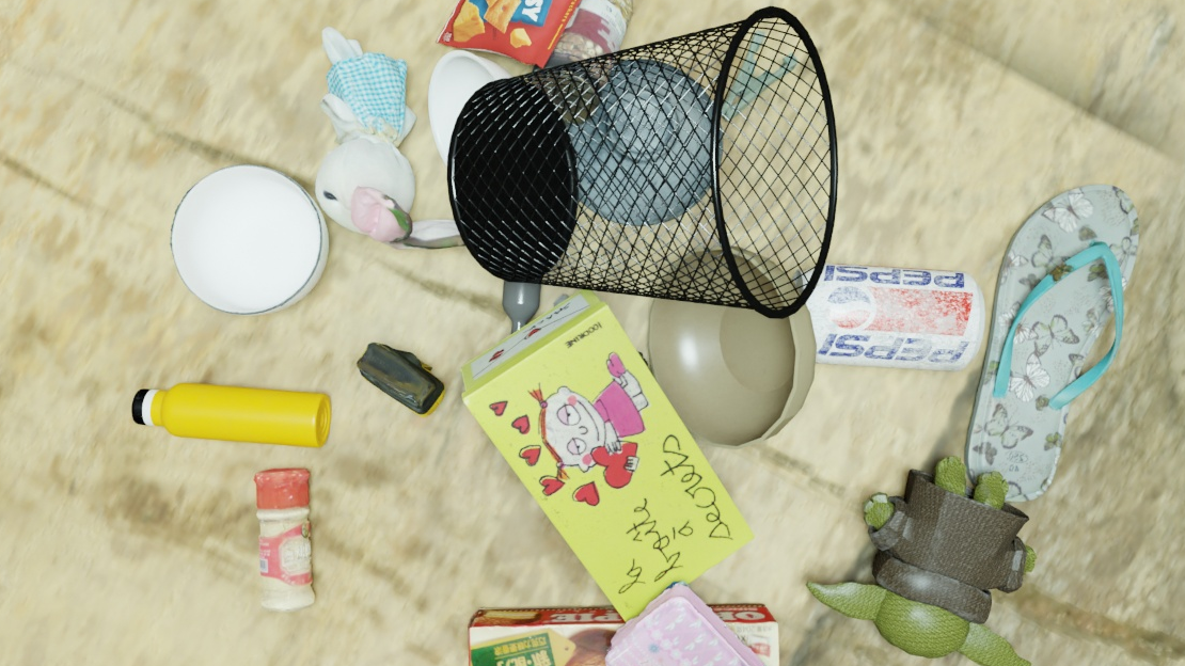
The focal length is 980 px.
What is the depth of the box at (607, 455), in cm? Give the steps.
Endpoints: (523, 326), (692, 581)
Actual span: about 22.5 cm
Apparent span = sqrt((692 - 523)^2 + (581 - 326)^2) = 306 px
Distance from the camera = focal length * actual span / apparent span = 980 * 22.5 / 306 = 72.1 cm
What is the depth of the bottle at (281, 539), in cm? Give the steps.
Endpoints: (283, 468), (289, 611)
Actual span: about 11.2 cm
Apparent span = sqrt((289 - 283)^2 + (611 - 468)^2) = 143 px
Distance from the camera = focal length * actual span / apparent span = 980 * 11.2 / 143 = 76.8 cm
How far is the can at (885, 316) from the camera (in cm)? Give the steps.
Endpoints: (806, 307), (984, 318)
Actual span: about 13.8 cm
Apparent span = sqrt((984 - 806)^2 + (318 - 307)^2) = 178 px
Distance from the camera = focal length * actual span / apparent span = 980 * 13.8 / 178 = 76.0 cm
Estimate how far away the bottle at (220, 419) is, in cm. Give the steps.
Endpoints: (132, 406), (330, 421)
Actual span: about 15.5 cm
Apparent span = sqrt((330 - 132)^2 + (421 - 406)^2) = 199 px
Distance from the camera = focal length * actual span / apparent span = 980 * 15.5 / 199 = 76.3 cm
